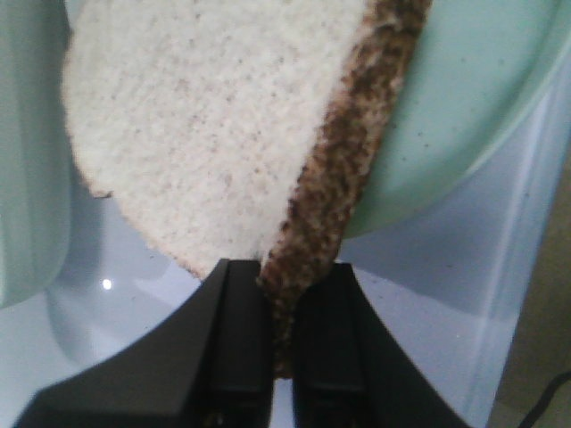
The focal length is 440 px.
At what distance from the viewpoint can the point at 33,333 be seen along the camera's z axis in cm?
31.1

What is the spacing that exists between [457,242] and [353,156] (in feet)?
0.21

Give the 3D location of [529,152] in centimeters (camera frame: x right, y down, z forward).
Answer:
(6.8, -1.2, 12.3)

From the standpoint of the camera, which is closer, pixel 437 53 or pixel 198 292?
pixel 198 292

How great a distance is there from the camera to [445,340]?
14.7 cm

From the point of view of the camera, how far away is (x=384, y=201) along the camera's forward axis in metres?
0.14

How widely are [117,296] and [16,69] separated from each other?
5.04 inches

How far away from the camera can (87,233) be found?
0.25 metres

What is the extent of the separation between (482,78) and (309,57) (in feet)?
0.15

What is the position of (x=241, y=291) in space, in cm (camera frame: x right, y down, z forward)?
(-1.0, 2.2, 10.0)

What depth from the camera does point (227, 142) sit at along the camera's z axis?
13.1 cm

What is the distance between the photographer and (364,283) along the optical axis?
0.16 metres

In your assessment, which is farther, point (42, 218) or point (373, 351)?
point (42, 218)

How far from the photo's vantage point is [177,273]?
0.705ft

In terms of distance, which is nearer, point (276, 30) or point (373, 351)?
point (373, 351)

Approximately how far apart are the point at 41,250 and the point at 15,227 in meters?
0.02

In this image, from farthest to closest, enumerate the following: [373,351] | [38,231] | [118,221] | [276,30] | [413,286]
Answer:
[118,221], [38,231], [413,286], [276,30], [373,351]

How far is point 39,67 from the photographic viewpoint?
0.19m

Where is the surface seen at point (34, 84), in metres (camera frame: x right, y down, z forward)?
(-0.108, -0.047, 0.189)

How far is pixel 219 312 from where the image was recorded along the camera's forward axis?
9.0 cm

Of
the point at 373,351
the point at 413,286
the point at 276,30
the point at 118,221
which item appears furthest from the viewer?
the point at 118,221

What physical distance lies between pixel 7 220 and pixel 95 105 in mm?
69

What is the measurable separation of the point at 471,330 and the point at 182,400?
111 mm
